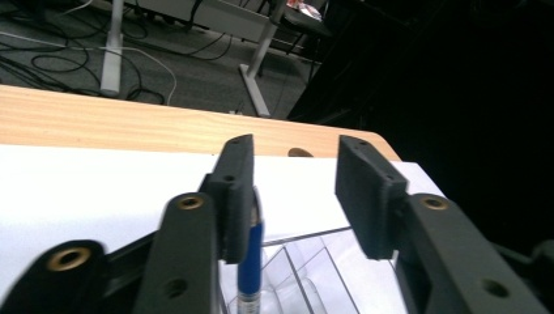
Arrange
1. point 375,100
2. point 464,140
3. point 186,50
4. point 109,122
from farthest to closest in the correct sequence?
point 186,50 → point 375,100 → point 464,140 → point 109,122

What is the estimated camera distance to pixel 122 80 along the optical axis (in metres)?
1.269

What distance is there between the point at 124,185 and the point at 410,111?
1.222m

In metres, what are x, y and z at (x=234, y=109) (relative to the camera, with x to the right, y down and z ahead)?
(-0.223, -0.251, 1.486)

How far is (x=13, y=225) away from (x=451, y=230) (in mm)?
248

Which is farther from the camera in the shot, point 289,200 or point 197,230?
point 289,200

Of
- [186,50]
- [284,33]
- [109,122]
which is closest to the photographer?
[109,122]

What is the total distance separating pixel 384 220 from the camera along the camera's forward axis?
0.080m

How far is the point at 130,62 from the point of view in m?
1.379

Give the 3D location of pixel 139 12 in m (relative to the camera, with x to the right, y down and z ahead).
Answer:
(-0.779, -0.817, 1.589)

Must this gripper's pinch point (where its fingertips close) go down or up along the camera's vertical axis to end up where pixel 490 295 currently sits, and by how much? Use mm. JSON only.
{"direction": "down", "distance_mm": 21}

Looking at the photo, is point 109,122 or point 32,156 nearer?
point 32,156

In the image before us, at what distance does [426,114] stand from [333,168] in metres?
0.956

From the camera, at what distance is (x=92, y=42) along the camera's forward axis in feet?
4.475

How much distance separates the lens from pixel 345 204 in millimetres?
101

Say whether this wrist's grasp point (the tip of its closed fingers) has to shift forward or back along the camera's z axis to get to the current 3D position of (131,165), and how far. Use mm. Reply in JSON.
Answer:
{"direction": "forward", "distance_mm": 144}

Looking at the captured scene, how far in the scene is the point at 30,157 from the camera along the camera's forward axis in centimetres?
22.1

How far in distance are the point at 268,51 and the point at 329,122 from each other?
100.7 centimetres

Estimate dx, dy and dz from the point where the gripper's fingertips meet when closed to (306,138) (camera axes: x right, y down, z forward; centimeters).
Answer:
(3.7, -3.3, 34.0)

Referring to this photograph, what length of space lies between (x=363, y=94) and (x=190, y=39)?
1.143 metres

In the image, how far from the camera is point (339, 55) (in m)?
1.266

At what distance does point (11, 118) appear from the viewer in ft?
0.837

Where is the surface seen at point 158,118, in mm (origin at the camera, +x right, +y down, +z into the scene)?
(-141, -46, 338)

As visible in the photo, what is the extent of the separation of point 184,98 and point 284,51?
45.03 inches

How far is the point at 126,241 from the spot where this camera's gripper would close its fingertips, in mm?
169

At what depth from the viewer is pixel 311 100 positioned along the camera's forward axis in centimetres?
142.8

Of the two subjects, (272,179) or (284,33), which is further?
(284,33)
